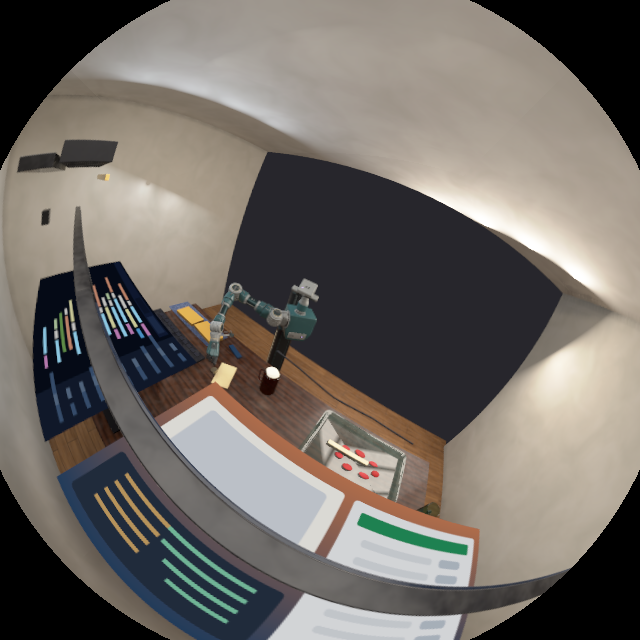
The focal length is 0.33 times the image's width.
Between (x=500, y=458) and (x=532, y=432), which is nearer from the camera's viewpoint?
(x=532, y=432)

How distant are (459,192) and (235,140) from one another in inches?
96.67

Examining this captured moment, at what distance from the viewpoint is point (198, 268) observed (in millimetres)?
2512

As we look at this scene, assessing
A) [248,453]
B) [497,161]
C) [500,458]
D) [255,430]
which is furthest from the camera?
[500,458]

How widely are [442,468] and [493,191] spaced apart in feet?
9.57

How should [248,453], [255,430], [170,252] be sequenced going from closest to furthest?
[248,453]
[255,430]
[170,252]

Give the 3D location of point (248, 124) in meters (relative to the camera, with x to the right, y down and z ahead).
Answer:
(-0.670, -1.832, 1.316)

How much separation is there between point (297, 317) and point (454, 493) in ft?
7.99

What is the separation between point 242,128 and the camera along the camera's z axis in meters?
1.44

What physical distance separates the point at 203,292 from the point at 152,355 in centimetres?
267.6

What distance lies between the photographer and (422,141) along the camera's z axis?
0.81 meters

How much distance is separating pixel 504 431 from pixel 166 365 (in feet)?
8.66

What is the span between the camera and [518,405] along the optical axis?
1.36 meters

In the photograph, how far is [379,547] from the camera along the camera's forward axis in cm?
26.7

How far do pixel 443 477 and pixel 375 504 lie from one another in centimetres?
243.5

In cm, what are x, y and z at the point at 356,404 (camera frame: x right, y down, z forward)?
(46.3, 107.1, 252.9)

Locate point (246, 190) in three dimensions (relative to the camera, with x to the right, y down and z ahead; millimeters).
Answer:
(-1014, -1786, 2442)

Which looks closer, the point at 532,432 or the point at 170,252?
the point at 532,432

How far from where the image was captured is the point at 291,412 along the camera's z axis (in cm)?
121.1

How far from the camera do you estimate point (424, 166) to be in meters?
1.12

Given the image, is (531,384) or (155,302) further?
(155,302)

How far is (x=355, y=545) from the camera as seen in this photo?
0.27m

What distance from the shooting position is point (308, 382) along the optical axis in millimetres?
2574
